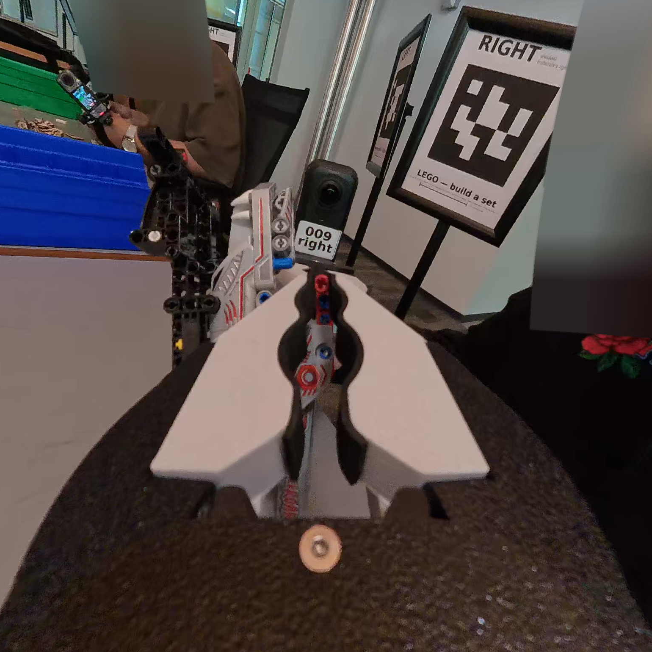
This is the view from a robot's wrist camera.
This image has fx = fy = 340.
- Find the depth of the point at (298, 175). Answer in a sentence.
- From the viewpoint of this photo, the point at (298, 175) is 3.937 meters away.
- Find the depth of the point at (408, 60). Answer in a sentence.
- From the viewpoint of this photo, the point at (408, 60) is 0.749 meters away.
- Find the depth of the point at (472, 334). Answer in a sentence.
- From the viewpoint of this photo, the point at (472, 334) is 0.432 meters away.
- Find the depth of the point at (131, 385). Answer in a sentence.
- From the viewpoint of this photo, the point at (131, 385) is 0.316 meters away.
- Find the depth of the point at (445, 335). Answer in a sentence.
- From the viewpoint of this photo, the point at (445, 335) is 0.439 meters away.
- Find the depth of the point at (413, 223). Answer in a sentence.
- From the viewpoint of this photo, the point at (413, 223) is 3.034 meters away.
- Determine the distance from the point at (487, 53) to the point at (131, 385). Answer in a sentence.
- A string stretched from the point at (487, 53) to the point at (131, 385) would measure 0.706 meters.
